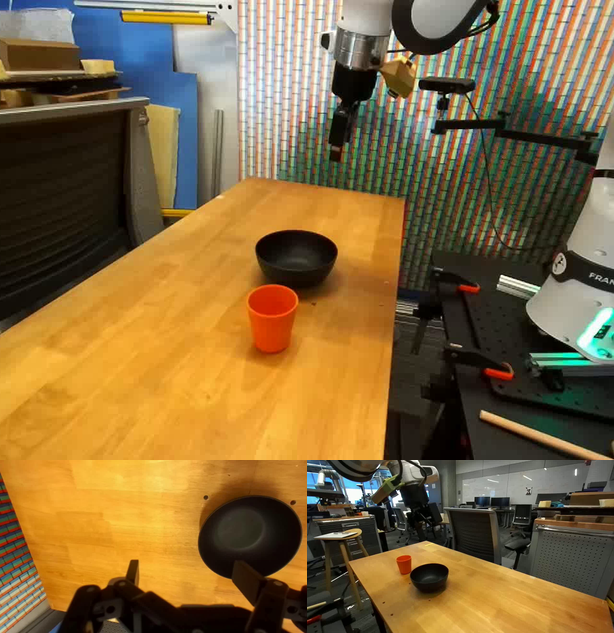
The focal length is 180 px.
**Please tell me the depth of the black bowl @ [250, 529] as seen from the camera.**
~14.6 inches.

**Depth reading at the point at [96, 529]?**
~18.6 inches.

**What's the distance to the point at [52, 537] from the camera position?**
~20.7 inches.

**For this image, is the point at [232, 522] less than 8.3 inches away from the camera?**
Nope.

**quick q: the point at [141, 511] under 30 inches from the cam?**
Yep.

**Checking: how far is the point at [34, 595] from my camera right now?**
~24.6 inches.

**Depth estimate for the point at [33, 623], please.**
~25.0 inches.

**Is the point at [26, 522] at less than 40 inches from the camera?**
Yep.

